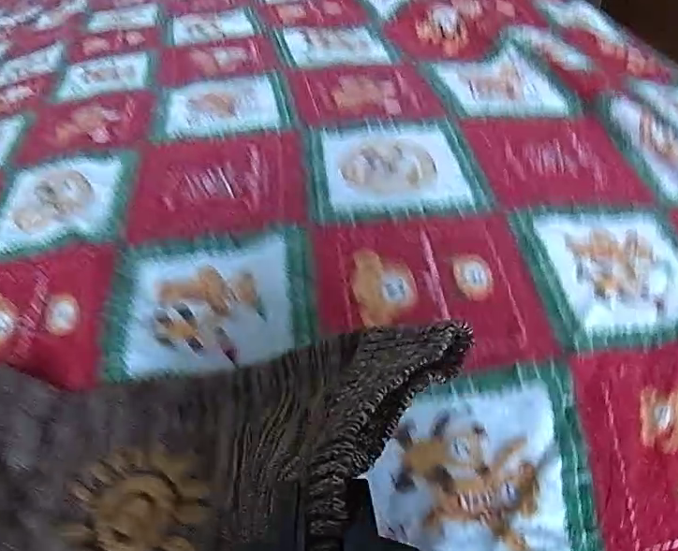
The estimated depth of pixel (530, 502) from the camera is 0.173 metres.
The distance from the camera to pixel (378, 146) is 0.333 metres.
Between pixel (123, 7) and pixel (183, 453), the lens is nearest to pixel (183, 453).
